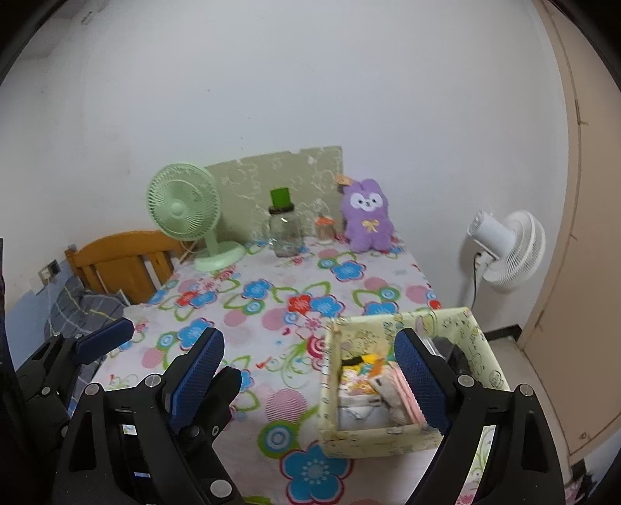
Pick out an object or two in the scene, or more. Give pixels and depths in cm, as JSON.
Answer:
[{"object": "purple plush", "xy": [368, 216], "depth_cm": 61.6}, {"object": "storage box", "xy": [404, 435], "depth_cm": 15.1}]

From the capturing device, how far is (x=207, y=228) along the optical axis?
1.893 ft

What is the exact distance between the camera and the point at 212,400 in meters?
0.084

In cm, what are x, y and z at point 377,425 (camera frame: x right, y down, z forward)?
(8.4, 19.2, 23.4)

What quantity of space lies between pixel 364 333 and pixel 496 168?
0.806 m

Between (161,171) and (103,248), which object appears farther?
(103,248)

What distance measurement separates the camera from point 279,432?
0.822 feet

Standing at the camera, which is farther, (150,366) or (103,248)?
(103,248)

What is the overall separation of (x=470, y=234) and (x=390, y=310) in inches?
17.30

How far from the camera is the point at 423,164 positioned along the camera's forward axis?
0.641 m

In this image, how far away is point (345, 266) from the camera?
588 mm

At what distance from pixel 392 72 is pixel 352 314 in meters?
0.692

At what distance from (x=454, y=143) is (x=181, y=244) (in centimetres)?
100.0

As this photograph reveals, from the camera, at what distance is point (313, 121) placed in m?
0.607

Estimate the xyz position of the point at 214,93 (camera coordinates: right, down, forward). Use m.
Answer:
(-0.292, -0.534, 0.557)

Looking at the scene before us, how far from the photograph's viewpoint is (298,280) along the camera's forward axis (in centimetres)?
55.8

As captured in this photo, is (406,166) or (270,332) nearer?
(270,332)

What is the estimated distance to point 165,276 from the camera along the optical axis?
0.857 metres
